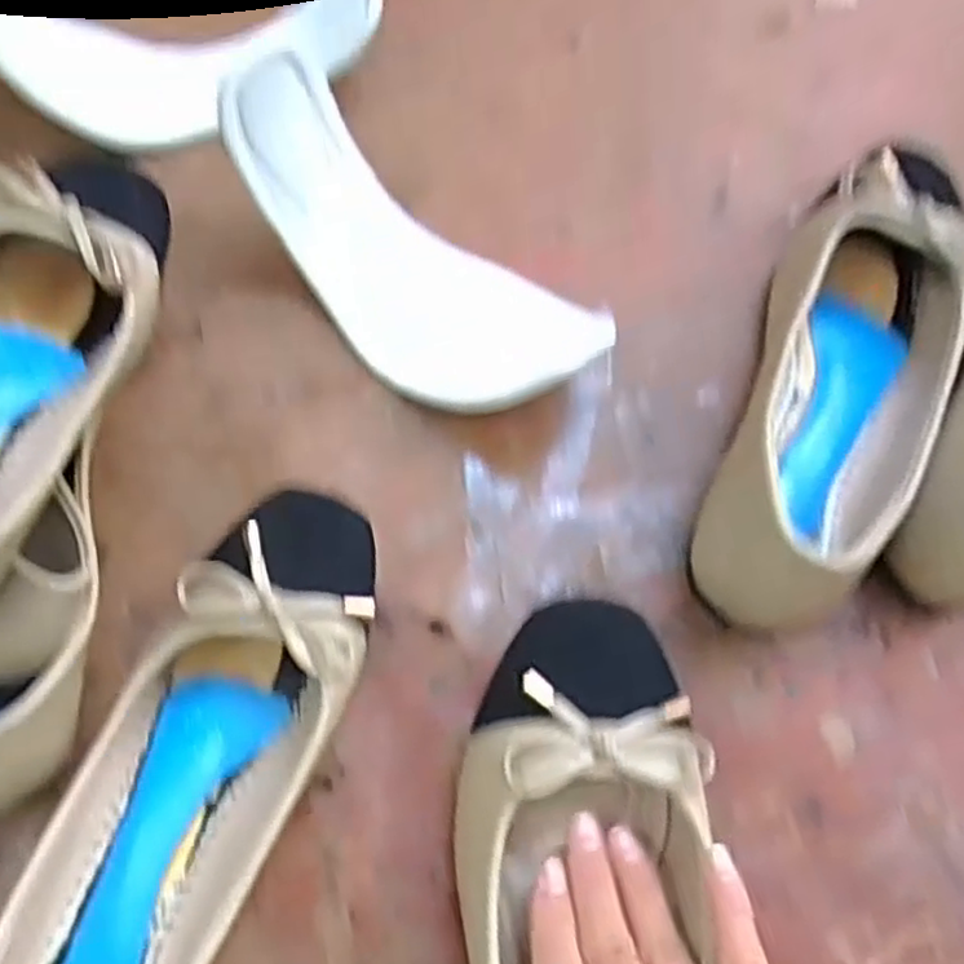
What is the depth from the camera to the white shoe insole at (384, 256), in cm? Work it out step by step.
Edge pixels: (226, 84), (571, 379)
Physical size parallel to the image plane ≈ 20.1 cm
Apparent size = √((571 − 226)² + (379 − 84)²) = 454 px
Focal length ≈ 900 px
Distance = focal length × physical size / apparent size = 900 × 20.1 / 454 = 39.8 cm
